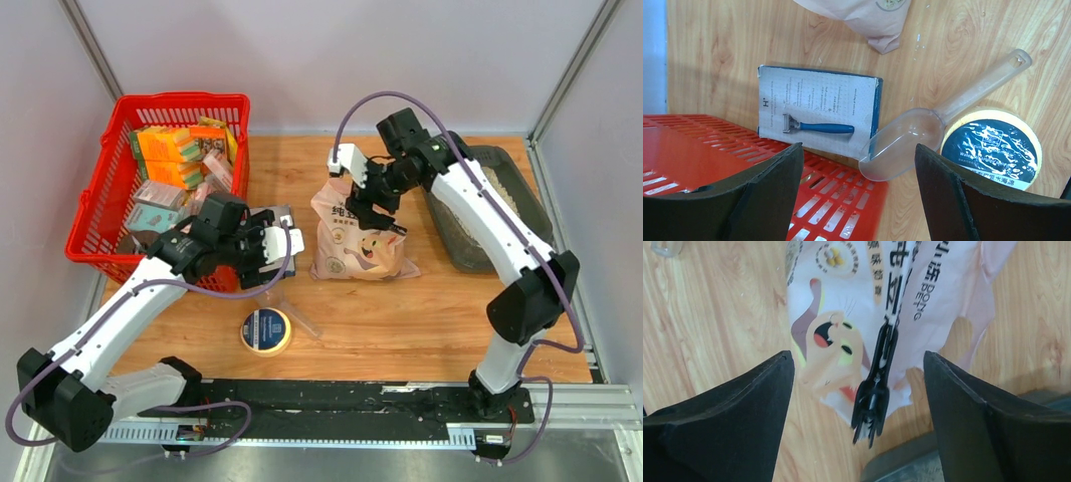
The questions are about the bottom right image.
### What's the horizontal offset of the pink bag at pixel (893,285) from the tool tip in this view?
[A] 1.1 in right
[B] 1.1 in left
[A] 1.1 in right

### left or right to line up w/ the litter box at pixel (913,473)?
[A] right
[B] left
[A] right

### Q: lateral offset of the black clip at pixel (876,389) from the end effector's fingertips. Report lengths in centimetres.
1.9 cm right

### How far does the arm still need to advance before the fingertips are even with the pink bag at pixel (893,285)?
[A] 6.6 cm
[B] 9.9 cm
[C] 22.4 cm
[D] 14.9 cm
[A] 6.6 cm

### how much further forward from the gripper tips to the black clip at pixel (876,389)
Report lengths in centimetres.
1.7 cm

